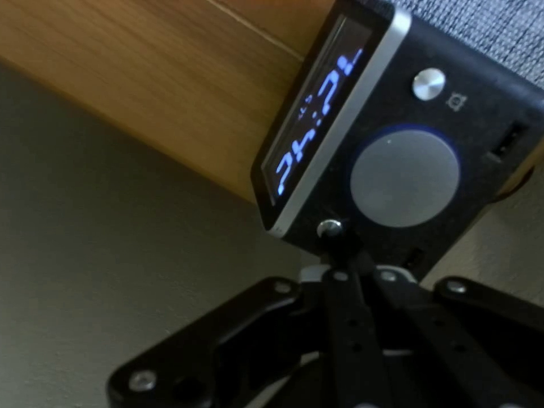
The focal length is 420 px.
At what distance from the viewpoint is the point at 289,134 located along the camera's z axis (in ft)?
0.641

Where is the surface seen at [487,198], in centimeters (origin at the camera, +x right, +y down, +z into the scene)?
(8.2, -0.2, 15.9)

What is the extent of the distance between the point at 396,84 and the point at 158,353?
11.2 cm

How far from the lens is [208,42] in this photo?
20.2cm

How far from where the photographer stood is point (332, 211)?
0.544 feet

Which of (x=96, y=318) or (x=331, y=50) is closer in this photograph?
(x=331, y=50)

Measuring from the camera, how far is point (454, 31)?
7.62 inches

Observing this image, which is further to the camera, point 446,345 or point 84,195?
point 84,195

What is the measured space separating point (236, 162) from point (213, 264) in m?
0.339

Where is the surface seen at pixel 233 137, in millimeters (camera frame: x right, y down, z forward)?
(-21, -35, 222)

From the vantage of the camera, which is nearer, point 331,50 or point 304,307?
point 304,307

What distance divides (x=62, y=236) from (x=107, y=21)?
0.314 metres

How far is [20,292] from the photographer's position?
37.9cm

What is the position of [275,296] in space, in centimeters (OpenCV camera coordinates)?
(0.1, 2.6, 11.5)

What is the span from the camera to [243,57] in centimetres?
20.4

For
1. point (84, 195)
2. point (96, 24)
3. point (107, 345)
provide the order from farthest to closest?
point (84, 195), point (107, 345), point (96, 24)

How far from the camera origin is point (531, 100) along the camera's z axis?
0.144 m

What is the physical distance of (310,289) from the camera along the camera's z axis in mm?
129

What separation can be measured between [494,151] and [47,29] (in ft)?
0.679

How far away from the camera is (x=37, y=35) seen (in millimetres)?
203

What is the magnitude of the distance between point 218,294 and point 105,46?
1.200 feet

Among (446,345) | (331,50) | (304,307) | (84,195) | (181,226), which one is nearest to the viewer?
(446,345)
